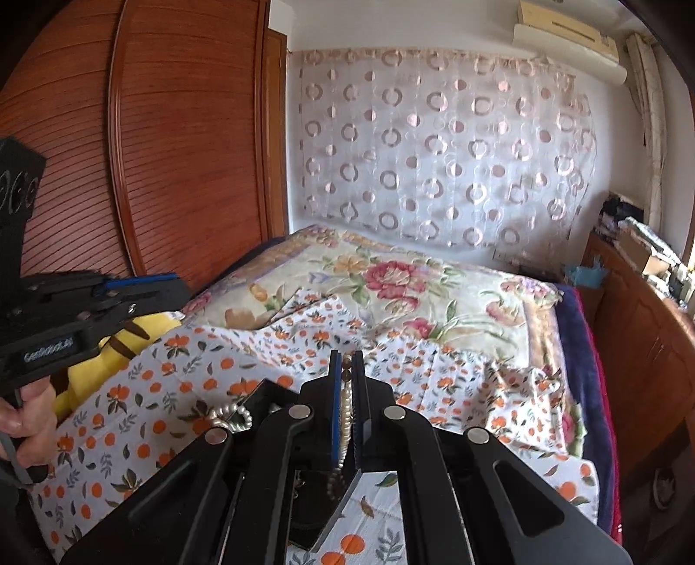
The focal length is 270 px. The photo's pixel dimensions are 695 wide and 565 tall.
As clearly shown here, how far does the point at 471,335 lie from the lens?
0.781 m

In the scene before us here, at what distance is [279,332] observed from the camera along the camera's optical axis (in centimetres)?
75.0

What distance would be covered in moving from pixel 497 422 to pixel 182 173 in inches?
46.69

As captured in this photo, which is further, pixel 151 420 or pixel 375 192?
pixel 375 192

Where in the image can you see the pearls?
[230,419]

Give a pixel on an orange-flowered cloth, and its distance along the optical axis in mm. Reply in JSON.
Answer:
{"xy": [143, 391], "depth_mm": 280}

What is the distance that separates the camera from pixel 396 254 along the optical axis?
1.260m

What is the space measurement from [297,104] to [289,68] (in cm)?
36.9

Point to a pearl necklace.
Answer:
(345,409)

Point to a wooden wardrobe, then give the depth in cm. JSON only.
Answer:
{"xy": [173, 152], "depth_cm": 69.0}

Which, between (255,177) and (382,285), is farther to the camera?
(255,177)

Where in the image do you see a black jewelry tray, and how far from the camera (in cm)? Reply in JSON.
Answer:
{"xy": [272, 391], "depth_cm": 25.3}

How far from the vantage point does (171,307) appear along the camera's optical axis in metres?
0.130

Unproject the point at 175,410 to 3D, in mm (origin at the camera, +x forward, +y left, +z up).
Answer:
(266, 217, -148)

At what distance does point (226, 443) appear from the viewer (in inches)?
2.50

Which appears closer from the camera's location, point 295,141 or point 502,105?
point 502,105

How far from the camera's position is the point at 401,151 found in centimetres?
168.4

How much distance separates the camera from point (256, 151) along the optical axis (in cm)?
106.4

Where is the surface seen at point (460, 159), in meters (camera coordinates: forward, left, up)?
(1.547, -0.782, 0.911)

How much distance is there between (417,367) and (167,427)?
1.958 feet

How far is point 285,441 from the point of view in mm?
66

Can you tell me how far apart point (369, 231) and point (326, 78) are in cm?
132.1
